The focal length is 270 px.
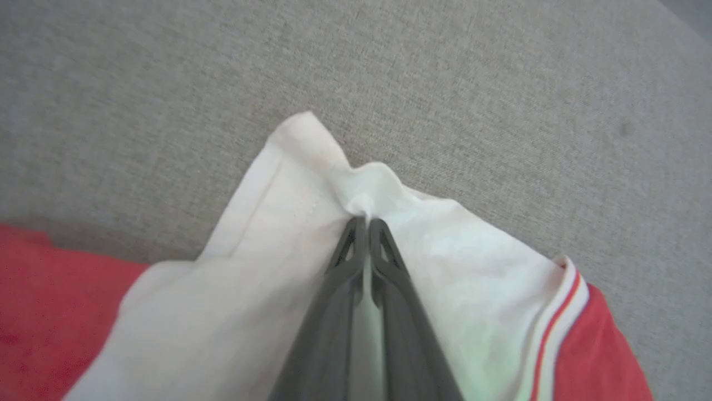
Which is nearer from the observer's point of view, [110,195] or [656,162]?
[110,195]

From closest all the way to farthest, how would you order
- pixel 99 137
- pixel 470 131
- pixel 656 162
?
pixel 99 137
pixel 470 131
pixel 656 162

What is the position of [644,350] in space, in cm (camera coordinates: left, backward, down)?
(-14.8, -13.3, 7.7)

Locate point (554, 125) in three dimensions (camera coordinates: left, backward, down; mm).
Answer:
(-92, -126, -35)

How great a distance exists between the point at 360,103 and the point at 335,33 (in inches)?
1.14

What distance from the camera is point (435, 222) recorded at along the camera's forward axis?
0.353ft

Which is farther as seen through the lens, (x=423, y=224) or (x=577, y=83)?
(x=577, y=83)

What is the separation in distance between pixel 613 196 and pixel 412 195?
4.23 inches

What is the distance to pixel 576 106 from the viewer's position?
13.0 cm

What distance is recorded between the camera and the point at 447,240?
0.354ft

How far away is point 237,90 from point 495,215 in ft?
0.364

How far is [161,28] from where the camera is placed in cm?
9.1

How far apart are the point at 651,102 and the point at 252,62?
0.670 feet

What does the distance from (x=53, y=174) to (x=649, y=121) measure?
0.264 metres

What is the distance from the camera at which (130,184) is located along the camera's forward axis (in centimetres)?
8.7

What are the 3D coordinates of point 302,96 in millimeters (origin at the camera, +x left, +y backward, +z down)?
(20, -100, -38)

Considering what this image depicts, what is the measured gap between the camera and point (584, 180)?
0.418 feet

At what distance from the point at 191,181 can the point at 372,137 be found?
65mm

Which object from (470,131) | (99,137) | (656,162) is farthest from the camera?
(656,162)

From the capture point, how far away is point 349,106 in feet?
0.341

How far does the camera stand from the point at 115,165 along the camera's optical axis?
86 mm

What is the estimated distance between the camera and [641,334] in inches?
5.21

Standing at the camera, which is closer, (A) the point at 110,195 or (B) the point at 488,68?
(A) the point at 110,195
